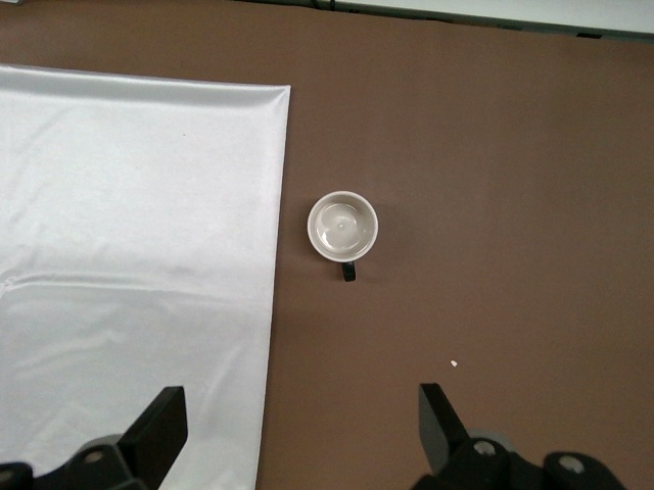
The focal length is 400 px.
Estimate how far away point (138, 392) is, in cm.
62.5
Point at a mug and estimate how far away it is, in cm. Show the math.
Location: (341, 224)
Edges: (308, 214), (370, 247)
Apparent size = sqrt((370 - 308)**2 + (247 - 214)**2) = 70 px
Actual size ~ 10.2 cm
Depth = focal length * actual size / apparent size = 400 * 10.2 / 70 = 58.3 cm
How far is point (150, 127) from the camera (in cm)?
61.0
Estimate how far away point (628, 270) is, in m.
0.61
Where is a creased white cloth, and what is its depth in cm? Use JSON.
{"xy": [141, 183], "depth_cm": 61.3}
